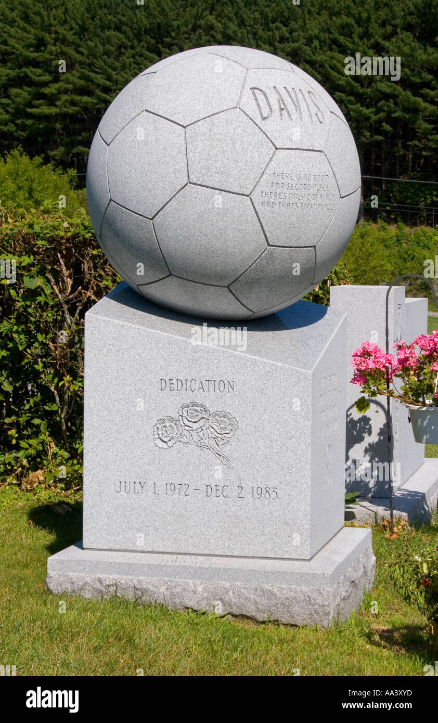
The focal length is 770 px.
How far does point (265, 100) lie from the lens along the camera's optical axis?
425 centimetres

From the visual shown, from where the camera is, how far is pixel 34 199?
30.1 m

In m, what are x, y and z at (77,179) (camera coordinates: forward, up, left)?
(39.88, 9.35, 7.29)

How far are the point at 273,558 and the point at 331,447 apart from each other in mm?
808

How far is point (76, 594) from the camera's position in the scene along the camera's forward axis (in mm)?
4504

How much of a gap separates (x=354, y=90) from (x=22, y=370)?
122ft

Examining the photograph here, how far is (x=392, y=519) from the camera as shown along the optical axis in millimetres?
6152

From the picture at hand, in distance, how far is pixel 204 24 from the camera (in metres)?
40.8

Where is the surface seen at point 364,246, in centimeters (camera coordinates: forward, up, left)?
(2091, 311, -392)

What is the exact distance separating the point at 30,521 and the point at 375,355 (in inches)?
122

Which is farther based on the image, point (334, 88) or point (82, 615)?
point (334, 88)

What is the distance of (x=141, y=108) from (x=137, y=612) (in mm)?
2810

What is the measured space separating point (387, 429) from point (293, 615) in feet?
9.28

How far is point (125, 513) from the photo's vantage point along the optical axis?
4.55 metres

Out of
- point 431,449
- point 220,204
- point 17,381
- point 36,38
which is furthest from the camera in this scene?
point 36,38

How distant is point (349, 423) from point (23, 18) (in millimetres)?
42954

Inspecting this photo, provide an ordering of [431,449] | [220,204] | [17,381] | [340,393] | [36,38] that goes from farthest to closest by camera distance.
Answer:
1. [36,38]
2. [431,449]
3. [17,381]
4. [340,393]
5. [220,204]

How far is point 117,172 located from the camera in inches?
172

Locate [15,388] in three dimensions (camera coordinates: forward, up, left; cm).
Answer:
(743, -26, 195)

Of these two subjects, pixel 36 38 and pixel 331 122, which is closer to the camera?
pixel 331 122

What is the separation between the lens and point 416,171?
153 ft

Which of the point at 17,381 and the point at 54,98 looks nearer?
the point at 17,381

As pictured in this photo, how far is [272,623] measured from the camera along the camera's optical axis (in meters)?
4.31
